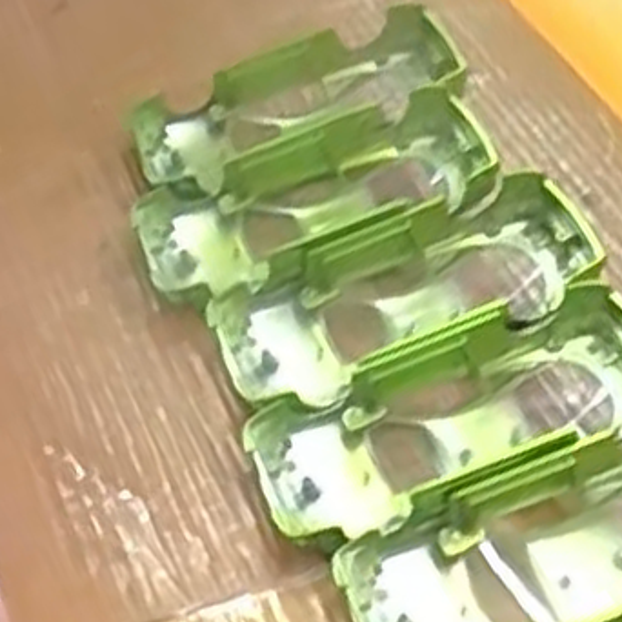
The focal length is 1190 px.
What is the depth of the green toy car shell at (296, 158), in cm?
44.9
